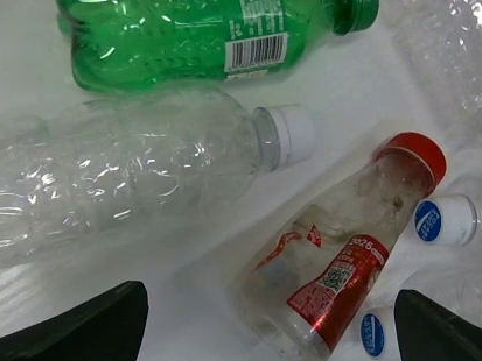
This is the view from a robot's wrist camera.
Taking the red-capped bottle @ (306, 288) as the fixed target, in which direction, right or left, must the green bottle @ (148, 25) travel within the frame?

right

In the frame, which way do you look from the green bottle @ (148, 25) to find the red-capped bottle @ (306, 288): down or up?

down

